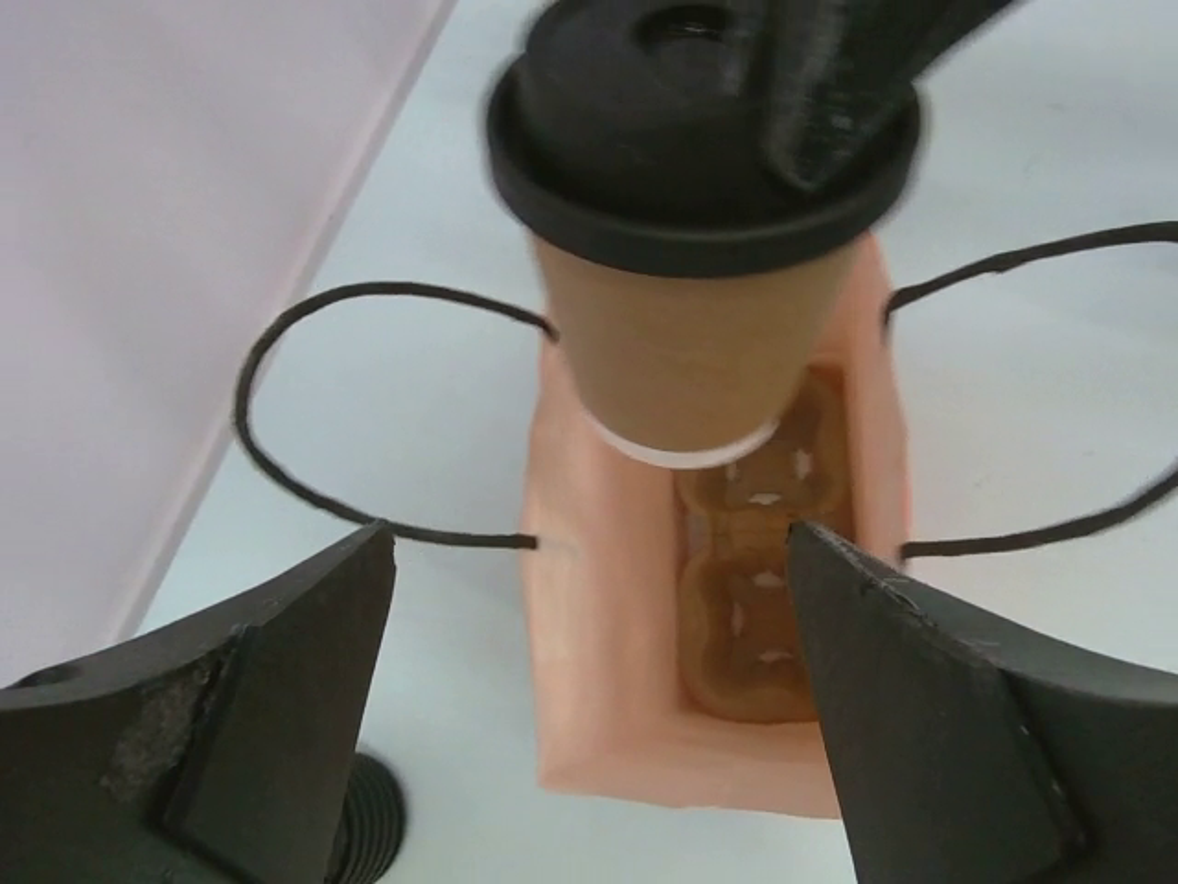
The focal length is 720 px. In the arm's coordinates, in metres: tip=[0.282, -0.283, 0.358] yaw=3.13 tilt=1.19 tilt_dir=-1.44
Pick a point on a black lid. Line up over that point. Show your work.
Black lid: pixel (628, 111)
Where the gripper would land: (763, 616)
Offset right in the image ≈ 0.022 m (measured parallel to the ground, though from here the point appears left of the landing spot)
Offset up in the image ≈ 0.067 m
Image right, in the arm's axes = (cos(yaw), sin(yaw)) = (cos(3.13), sin(3.13)) = (-1.000, 0.012)
Image up, in the arm's axes = (-sin(yaw), cos(yaw)) = (-0.012, -1.000)
Move = offset right · image right + offset up · image up = 0.022 · (-1.000, 0.012) + 0.067 · (-0.012, -1.000) = (-0.023, -0.067) m
New position = tip + move = (0.282, -0.283) + (-0.023, -0.067) = (0.259, -0.350) m
Distance to move = √((-0.023)² + (-0.067)²) = 0.071 m
Lined up before the move (within 0.02 m)? 0.071 ≥ 0.02, so no
